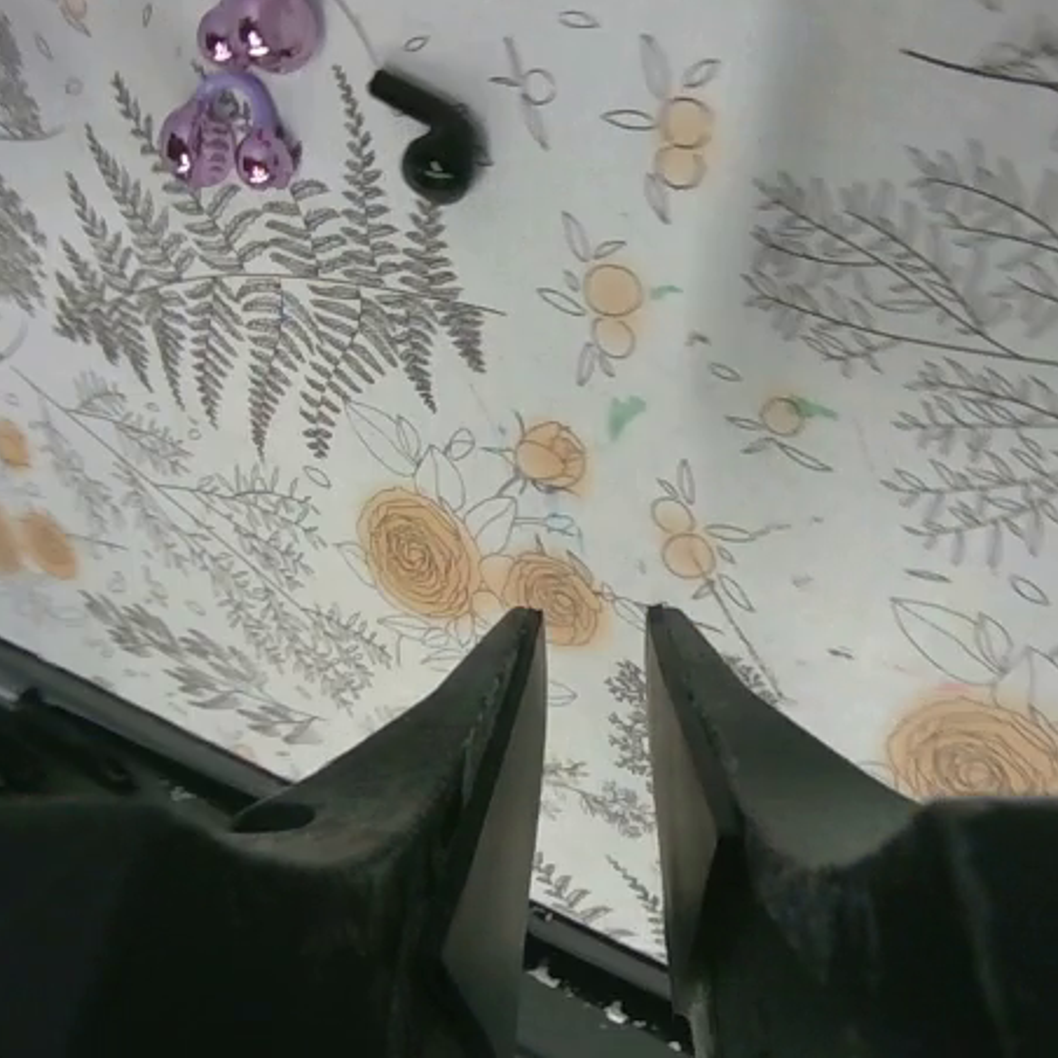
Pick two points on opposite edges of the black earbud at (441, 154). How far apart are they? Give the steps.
Actual span ≈ 2.6 cm
Edges: (413, 83), (459, 198)
Span in pixels = √((459 − 413)² + (198 − 83)²) = 124 px
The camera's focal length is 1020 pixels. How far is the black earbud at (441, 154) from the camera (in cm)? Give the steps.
Depth = focal length × actual span / span in pixels = 1020 × 2.6 / 124 = 21.4 cm
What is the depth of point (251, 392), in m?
0.27
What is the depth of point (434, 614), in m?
0.28
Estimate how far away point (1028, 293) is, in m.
0.17
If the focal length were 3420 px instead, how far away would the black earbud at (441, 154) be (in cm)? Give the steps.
Depth = focal length × actual span / span in pixels = 3420 × 2.6 / 124 = 71.7 cm
